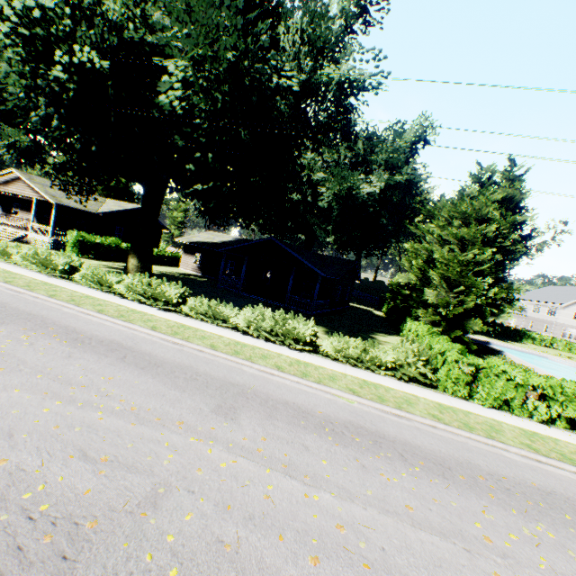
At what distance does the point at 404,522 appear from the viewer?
4848mm

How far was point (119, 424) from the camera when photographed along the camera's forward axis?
222 inches

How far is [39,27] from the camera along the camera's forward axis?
11891 millimetres

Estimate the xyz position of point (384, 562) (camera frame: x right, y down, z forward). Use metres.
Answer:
(1.36, 3.87, 4.05)

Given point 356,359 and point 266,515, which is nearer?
point 266,515

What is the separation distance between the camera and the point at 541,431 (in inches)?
396

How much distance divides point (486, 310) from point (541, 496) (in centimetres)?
3801

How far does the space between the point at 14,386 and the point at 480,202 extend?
25585 millimetres

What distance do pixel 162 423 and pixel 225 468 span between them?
5.74 feet

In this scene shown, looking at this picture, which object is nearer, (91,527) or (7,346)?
(91,527)

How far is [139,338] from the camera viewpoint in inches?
408

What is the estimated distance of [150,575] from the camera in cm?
327

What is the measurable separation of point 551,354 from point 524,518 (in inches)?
1726

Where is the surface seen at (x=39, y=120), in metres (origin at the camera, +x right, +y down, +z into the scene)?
(-11.11, -7.49, 12.86)

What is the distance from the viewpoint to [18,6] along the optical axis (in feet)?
36.0

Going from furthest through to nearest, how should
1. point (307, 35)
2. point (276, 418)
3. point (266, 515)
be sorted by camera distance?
point (307, 35) → point (276, 418) → point (266, 515)

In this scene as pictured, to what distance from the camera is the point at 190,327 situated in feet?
42.0

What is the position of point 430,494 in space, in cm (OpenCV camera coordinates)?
(282, 408, 569)

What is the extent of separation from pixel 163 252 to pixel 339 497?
36.9 meters

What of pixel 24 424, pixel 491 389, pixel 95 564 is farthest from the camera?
pixel 491 389

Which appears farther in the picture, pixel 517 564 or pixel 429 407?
pixel 429 407

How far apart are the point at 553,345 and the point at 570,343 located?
4.41m

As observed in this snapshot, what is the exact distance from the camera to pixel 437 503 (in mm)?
5480
